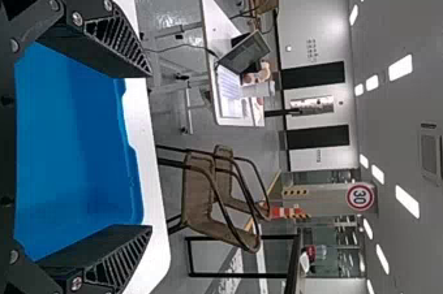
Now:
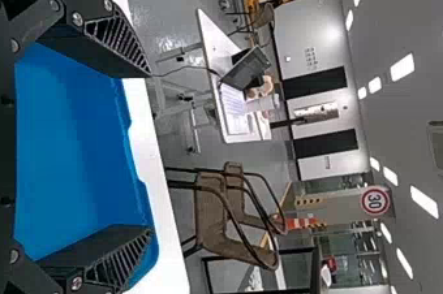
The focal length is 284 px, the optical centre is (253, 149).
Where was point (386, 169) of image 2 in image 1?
[374, 167]
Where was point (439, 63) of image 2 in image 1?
[437, 66]
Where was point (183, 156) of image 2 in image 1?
[175, 136]
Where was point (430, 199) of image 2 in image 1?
[413, 199]
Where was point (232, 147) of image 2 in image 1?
[224, 130]
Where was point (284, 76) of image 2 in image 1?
[284, 65]
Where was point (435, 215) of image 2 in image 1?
[416, 215]
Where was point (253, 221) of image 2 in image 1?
[239, 205]
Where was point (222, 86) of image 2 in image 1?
[219, 68]
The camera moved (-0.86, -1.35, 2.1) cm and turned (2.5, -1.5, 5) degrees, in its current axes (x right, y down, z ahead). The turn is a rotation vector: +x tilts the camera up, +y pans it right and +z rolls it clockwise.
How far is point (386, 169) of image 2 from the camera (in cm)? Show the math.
Match in image 1: (374, 167)
Lens distortion: small
Without the rotation = (374, 167) rotated by (-2.5, 1.5, -5) degrees = (385, 169)
Disparity in x = 385 − 386 = -1 px, too small to triangulate
Depth ≈ 777.5 cm
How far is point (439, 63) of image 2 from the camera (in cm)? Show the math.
Match in image 1: (437, 66)
Lens distortion: small
Without the rotation = (437, 66) rotated by (-2.5, 1.5, -5) degrees = (438, 62)
Disparity in x = 438 − 439 = -1 px, too small to triangulate
Depth ≈ 366.8 cm
